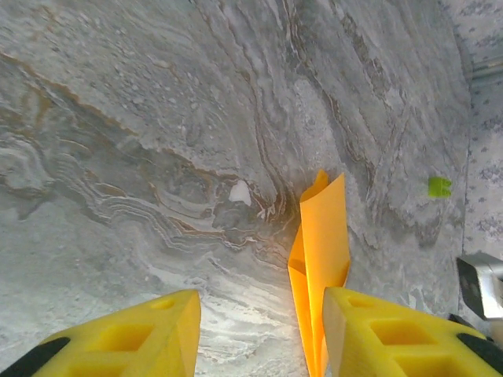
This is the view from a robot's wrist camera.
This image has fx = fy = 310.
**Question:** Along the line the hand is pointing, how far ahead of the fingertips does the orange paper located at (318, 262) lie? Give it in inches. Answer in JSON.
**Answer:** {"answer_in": 5.9}

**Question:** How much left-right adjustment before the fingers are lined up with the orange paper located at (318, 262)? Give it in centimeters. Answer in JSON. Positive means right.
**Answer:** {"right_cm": 5.3}

